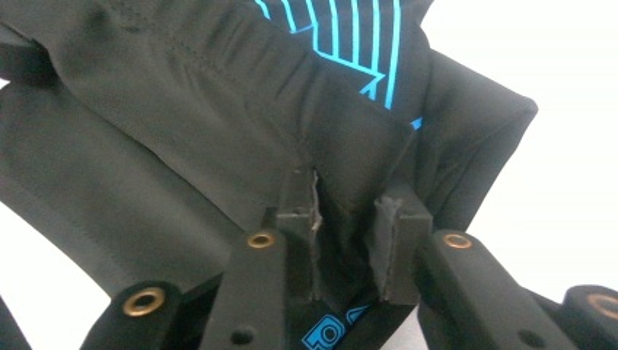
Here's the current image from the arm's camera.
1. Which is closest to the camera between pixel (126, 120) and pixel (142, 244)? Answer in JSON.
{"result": "pixel (142, 244)"}
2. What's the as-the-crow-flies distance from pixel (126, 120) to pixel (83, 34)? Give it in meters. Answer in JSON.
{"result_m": 0.055}
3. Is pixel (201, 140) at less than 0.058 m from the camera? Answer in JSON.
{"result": false}
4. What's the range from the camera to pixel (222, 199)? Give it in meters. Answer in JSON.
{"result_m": 0.116}
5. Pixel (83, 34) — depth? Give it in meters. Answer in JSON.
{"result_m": 0.157}
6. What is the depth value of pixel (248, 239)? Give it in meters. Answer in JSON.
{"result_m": 0.069}
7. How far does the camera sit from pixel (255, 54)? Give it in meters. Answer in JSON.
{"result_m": 0.123}
